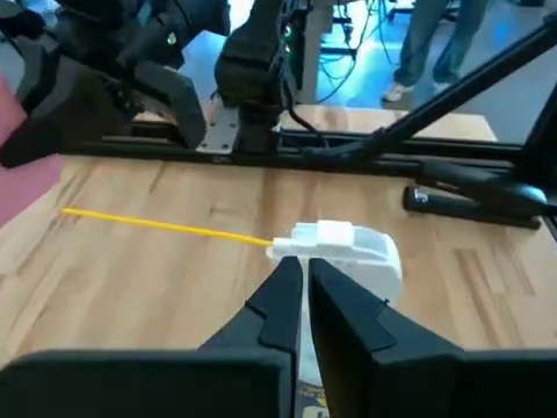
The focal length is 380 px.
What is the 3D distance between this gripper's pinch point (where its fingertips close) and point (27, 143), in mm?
212

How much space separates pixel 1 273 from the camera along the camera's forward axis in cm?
38.7

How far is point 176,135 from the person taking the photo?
252 millimetres

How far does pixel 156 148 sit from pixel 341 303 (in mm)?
499

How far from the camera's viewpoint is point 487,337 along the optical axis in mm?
346

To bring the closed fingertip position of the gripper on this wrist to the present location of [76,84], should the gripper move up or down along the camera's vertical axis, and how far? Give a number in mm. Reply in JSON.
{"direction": "up", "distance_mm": 97}

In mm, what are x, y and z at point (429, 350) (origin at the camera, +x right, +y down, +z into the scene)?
(24, 22, 59)

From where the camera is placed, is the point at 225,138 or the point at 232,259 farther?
the point at 225,138

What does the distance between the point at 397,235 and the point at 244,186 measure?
0.659 feet

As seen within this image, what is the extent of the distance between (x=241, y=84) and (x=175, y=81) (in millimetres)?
242

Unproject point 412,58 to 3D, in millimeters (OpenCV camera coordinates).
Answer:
(814, -912, 2292)

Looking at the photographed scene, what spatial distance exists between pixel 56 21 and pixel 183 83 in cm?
12.2

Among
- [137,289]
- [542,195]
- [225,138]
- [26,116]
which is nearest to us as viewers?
[26,116]

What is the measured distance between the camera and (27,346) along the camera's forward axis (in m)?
0.330

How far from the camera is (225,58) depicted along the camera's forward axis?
1.449ft

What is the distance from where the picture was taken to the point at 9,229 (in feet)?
1.420

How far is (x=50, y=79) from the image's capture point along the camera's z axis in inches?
9.53

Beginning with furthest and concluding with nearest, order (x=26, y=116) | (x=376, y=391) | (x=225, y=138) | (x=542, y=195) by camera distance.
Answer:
(x=225, y=138) → (x=542, y=195) → (x=26, y=116) → (x=376, y=391)

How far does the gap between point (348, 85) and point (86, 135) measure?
237.4 cm

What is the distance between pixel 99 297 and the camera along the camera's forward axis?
369 millimetres

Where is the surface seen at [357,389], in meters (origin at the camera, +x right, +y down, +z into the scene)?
(0.014, 0.031, 0.064)

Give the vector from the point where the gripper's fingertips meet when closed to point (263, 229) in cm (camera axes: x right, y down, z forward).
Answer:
(-2.5, 0.4, 33.1)

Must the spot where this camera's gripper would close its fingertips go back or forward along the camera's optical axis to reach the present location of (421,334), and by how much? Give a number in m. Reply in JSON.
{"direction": "back", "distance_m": 0.046}

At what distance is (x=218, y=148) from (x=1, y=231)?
280mm

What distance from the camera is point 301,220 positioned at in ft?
1.486

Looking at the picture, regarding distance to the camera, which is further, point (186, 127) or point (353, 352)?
point (186, 127)

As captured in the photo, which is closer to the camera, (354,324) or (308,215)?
(354,324)
